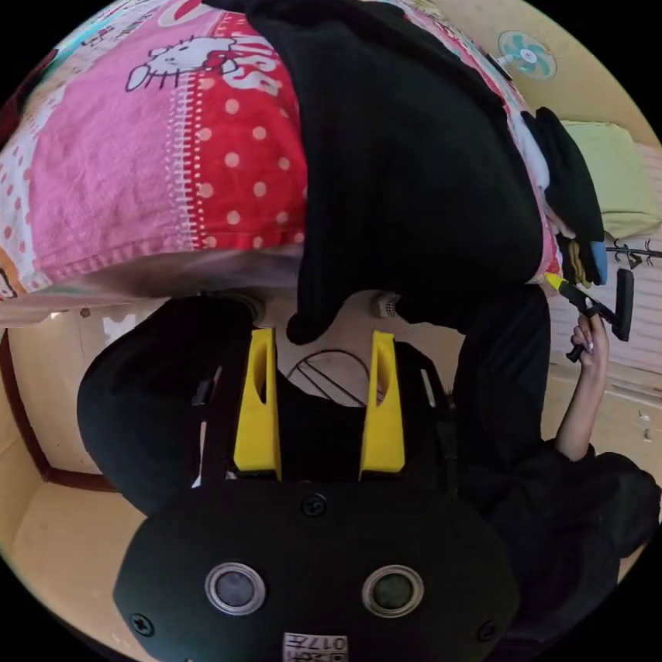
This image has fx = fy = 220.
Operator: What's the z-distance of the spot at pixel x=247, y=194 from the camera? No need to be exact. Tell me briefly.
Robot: Estimated at 104 mm.
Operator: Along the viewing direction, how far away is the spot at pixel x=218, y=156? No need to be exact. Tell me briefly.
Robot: Depth: 84 mm.
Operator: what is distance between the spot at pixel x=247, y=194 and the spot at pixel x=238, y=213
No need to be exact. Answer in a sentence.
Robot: I get 12 mm.
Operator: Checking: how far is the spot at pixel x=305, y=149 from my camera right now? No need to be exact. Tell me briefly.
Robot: Estimated at 98 mm.
